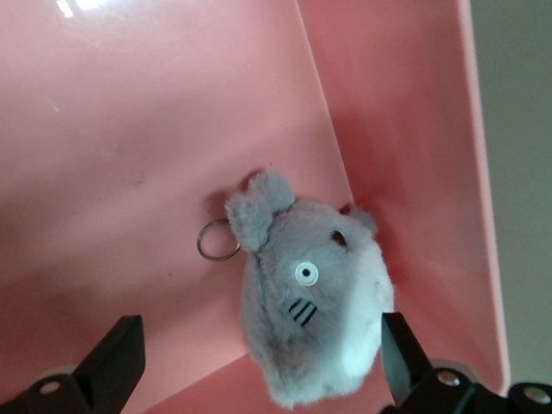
Which way is the pink bin at (110,131) from the hand, and how far along each of the hand's axes in mm?
=> 70 left, 77 up, 27 forward
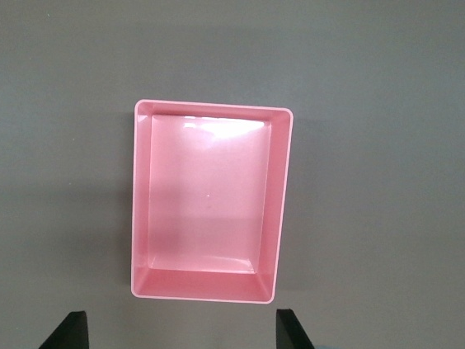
Which way is the pink bin at (209,202) from the hand, and how far along each of the hand's axes in mm?
=> 28 right, 2 up, 445 forward
